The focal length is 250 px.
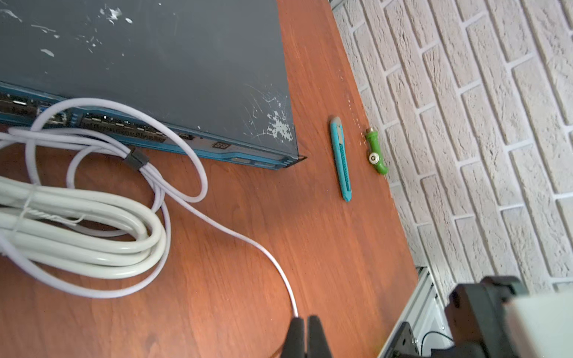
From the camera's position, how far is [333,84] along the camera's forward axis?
51.9 centimetres

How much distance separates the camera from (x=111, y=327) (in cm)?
18.9

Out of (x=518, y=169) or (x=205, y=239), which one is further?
(x=518, y=169)

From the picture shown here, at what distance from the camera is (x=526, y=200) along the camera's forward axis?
0.49m

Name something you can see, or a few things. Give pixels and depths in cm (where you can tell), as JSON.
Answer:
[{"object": "charging cable", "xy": [259, 248]}, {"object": "coiled cord", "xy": [70, 246]}, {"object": "grey box", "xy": [148, 29], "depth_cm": 21.8}]

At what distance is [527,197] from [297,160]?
0.53 meters

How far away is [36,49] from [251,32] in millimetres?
199

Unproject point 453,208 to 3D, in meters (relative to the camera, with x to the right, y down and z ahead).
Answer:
(0.416, 0.070, 0.584)

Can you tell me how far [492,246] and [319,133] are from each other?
0.49 metres

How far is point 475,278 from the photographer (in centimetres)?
57.1

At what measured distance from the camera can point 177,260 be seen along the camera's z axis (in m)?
0.23

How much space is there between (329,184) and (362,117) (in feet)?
0.79

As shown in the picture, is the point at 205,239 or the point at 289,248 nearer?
the point at 205,239

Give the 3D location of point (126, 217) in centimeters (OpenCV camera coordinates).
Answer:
(-11.3, 2.6, 19.0)

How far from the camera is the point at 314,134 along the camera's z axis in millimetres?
420

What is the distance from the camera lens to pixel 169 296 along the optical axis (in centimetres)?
21.8

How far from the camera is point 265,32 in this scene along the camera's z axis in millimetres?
325
